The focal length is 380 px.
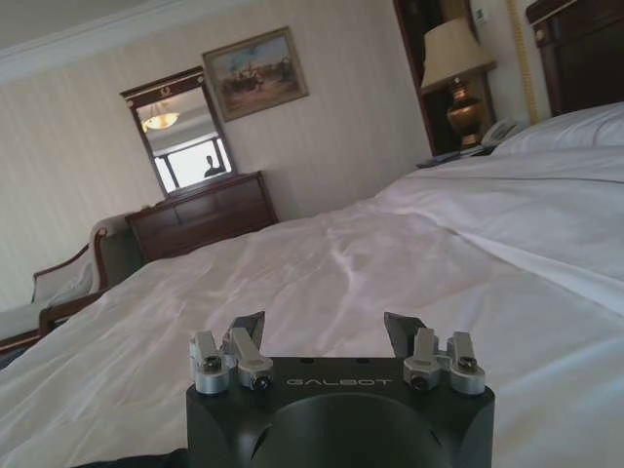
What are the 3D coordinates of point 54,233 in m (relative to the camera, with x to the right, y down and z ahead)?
(-2.352, -0.035, 3.511)

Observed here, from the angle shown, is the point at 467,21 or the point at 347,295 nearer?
the point at 347,295

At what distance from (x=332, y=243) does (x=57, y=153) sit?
132.91 inches

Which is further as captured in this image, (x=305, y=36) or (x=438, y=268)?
(x=305, y=36)

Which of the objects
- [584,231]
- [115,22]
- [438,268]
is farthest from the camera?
[115,22]

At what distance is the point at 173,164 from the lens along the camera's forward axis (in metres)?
3.45

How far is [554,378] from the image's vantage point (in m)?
0.33

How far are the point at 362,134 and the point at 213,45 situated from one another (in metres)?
1.54

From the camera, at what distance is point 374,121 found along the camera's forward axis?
352.9 centimetres

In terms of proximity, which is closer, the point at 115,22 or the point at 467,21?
the point at 467,21

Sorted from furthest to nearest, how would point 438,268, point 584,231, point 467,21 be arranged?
point 467,21 > point 438,268 > point 584,231

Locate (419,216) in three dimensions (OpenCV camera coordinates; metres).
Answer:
(0.274, -0.050, 0.937)

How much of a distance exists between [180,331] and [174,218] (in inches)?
100.47

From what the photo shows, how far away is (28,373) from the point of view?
75.4 centimetres

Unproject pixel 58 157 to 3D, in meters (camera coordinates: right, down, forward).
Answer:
(-2.246, -0.718, 3.402)

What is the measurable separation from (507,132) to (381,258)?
160.2 centimetres

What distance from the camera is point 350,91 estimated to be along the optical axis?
11.384ft

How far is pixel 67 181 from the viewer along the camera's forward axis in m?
3.44

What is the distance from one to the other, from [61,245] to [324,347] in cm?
379.7

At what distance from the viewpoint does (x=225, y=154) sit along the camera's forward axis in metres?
3.46

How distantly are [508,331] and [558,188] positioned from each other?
0.36 m

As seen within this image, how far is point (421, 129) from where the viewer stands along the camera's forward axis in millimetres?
3560

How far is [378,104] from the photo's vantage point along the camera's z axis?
3503 millimetres
